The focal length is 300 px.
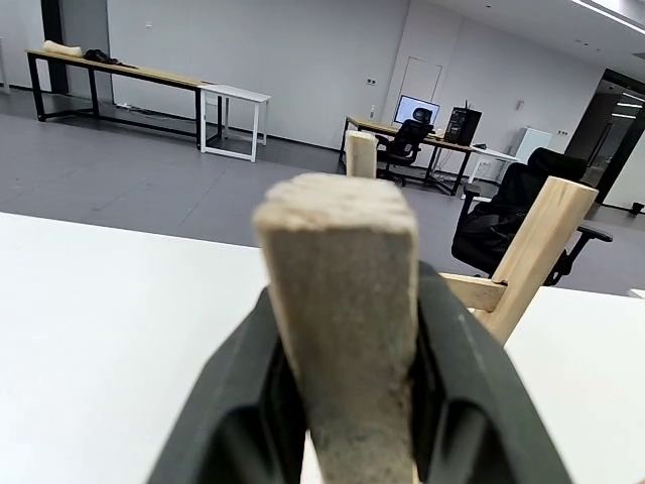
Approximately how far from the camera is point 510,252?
0.248 m

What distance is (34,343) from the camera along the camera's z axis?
0.914ft

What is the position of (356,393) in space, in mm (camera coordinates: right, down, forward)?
(5, 28, 64)

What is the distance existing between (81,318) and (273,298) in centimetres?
36.3

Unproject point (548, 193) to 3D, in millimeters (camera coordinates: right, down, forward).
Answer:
(156, -48, 223)

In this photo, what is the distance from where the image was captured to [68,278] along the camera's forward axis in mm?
357

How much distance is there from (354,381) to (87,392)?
0.294 metres

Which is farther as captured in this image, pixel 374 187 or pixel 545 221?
pixel 545 221

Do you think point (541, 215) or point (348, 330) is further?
point (541, 215)

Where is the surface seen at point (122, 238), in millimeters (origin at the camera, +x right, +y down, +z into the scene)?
(-310, -30, 447)

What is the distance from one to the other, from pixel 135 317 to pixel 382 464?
344 mm

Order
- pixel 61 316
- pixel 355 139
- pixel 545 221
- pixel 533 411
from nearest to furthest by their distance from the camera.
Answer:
pixel 533 411, pixel 355 139, pixel 545 221, pixel 61 316

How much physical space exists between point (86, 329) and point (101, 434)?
12.2 cm

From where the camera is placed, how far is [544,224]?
0.220 meters

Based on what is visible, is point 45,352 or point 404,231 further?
point 45,352

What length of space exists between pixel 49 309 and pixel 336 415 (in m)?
0.386

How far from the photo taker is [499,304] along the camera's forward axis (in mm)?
244

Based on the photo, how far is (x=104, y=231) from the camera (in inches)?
17.82

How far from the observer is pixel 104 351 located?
28.8 centimetres

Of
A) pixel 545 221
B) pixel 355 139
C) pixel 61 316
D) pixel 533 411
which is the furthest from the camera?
pixel 61 316

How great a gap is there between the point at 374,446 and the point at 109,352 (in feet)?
1.030

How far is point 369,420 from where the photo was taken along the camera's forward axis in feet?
0.220

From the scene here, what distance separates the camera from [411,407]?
0.213 feet
